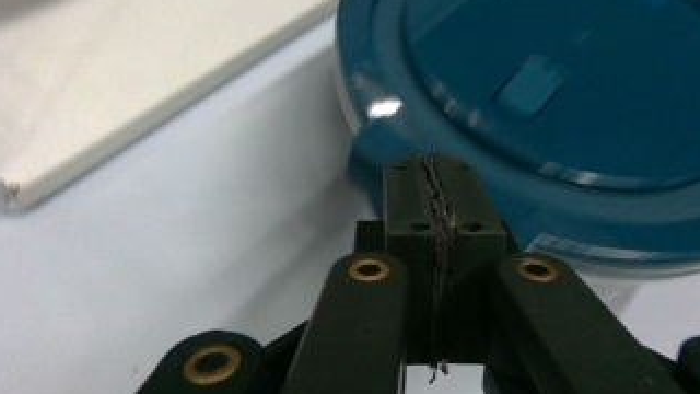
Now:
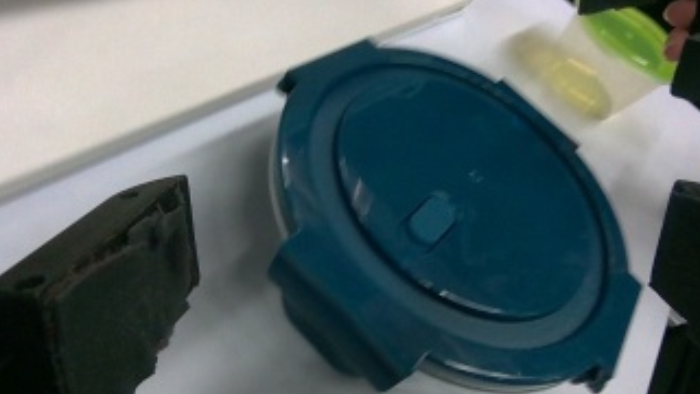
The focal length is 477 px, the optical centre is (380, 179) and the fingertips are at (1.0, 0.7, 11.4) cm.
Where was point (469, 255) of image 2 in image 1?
[582, 123]
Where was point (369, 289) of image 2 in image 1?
[464, 175]
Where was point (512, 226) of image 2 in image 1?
[636, 85]
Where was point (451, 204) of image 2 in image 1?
[551, 69]
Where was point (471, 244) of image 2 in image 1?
[583, 110]
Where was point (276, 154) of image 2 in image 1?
[340, 56]
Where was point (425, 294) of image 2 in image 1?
[533, 173]
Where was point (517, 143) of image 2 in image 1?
out of view
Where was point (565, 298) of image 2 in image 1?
out of view
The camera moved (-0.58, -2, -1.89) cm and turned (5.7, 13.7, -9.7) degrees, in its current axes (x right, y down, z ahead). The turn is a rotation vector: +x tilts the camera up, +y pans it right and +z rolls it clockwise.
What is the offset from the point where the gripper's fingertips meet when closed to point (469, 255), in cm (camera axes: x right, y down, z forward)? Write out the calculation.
In image 1: (582, 123)
Lens distortion: small
Without the rotation = (582, 123) rotated by (-5.7, -13.7, 9.7) degrees = (460, 196)
Disparity in y = 196 − 255 = -59 px
Pixels from centre = 196 − 179 = 17 px
Depth = (focal length × move down − pixels from centre × move ahead) ÷ disparity = (477 × (-2) − 17 × (-1.89)) ÷ (-59) = (-954 − (-32.13)) ÷ (-59) = -921.87 ÷ (-59) = 15.6 cm
Right of the camera = (x − centre x) × depth ÷ focal length = (469 − 380) × 15.6 ÷ 477 = 2.9 cm
Down from the camera = (y − centre y) × depth ÷ focal length = (255 − 179) × 15.6 ÷ 477 = 2.5 cm
From the fingertips = (right, down, depth) − fingertips = (2.9, 2.5, 15.6) − (1.0, 0.7, 11.4) = (1.9, 1.8, 4.2) cm
Between the fingers? no
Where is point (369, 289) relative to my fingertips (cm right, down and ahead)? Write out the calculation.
In image 1: (464, 175)
Lens distortion: small
Without the rotation = (464, 175) rotated by (-5.7, -13.7, 9.7) degrees = (345, 227)
Disparity in y = 227 − 289 = -62 px
Pixels from centre = 227 − 179 = 48 px
Depth = (focal length × move down − pixels from centre × move ahead) ÷ disparity = (477 × (-2) − 48 × (-1.89)) ÷ (-62) = (-954 − (-90.72)) ÷ (-62) = -863.28 ÷ (-62) = 13.9 cm
Right of the camera = (x − centre x) × depth ÷ focal length = (369 − 380) × 13.9 ÷ 477 = -0.3 cm
Down from the camera = (y − centre y) × depth ÷ focal length = (289 − 179) × 13.9 ÷ 477 = 3.2 cm
From the fingertips = (right, down, depth) − fingertips = (-0.3, 3.2, 13.9) − (1.0, 0.7, 11.4) = (-1.3, 2.5, 2.5) cm
Between the fingers? no
